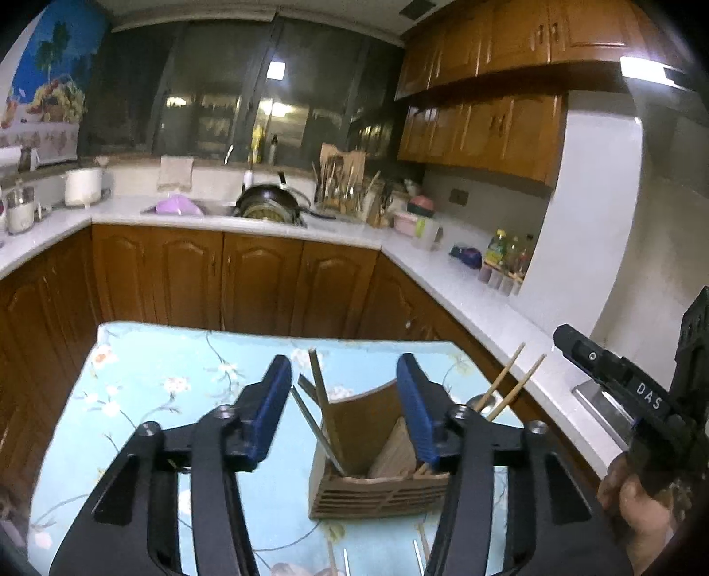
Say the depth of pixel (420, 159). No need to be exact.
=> Approx. 5ft
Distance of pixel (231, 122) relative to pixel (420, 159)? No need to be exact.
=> Approx. 4ft
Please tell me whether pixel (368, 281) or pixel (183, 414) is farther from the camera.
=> Pixel (368, 281)
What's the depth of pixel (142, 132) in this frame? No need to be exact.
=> Approx. 4ft
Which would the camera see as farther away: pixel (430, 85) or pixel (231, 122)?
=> Pixel (231, 122)
